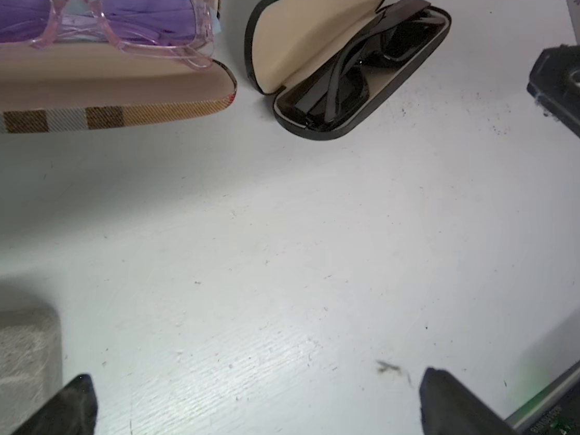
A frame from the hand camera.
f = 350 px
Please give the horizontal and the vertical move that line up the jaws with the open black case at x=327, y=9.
right: 4.5 cm and up: 8.4 cm

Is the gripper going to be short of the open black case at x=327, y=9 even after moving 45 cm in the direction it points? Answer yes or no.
no

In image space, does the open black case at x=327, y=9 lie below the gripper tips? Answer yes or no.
no

